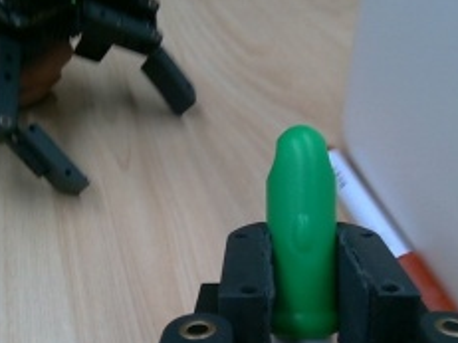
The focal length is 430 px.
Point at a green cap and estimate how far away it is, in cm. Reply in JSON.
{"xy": [302, 179], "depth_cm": 10.0}
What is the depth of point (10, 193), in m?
0.238
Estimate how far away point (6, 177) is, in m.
0.246
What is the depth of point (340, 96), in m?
0.313
